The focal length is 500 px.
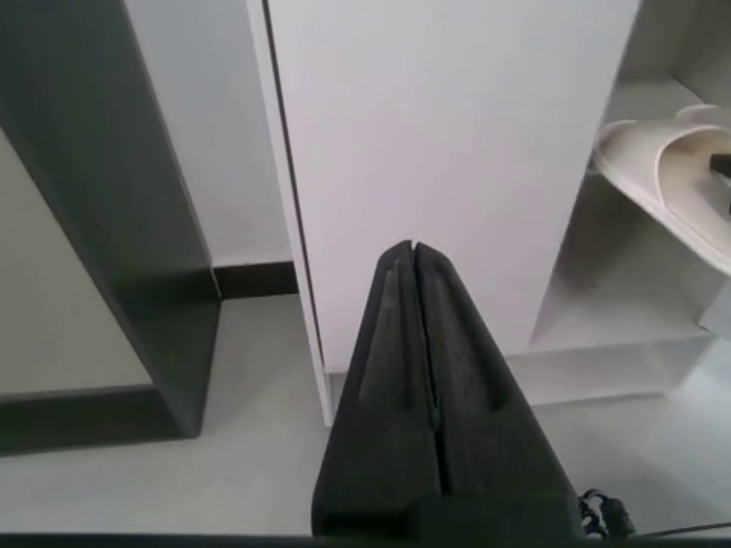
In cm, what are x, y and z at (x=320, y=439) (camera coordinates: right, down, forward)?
(-7.2, 26.6, 80.1)

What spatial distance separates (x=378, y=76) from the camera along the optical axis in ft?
1.397

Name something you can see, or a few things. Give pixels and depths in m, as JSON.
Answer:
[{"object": "dark skirting strip", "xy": [253, 280], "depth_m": 1.014}]

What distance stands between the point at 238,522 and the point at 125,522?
0.535 ft

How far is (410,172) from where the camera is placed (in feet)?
1.623

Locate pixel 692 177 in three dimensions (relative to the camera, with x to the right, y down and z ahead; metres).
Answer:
(0.301, -0.089, 0.454)

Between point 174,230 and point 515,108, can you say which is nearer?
point 515,108

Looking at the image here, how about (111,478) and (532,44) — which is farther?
(111,478)

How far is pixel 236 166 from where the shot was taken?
853 millimetres

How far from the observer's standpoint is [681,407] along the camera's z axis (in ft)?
2.716

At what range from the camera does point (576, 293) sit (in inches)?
30.55

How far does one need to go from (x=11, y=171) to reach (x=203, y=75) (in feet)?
1.157

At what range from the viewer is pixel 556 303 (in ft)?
2.510

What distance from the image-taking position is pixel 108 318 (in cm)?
61.2

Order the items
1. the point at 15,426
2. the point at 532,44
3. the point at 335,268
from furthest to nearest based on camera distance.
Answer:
1. the point at 15,426
2. the point at 335,268
3. the point at 532,44

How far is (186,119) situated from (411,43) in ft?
1.640

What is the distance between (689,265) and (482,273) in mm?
380

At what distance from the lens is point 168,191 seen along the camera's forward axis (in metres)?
0.797
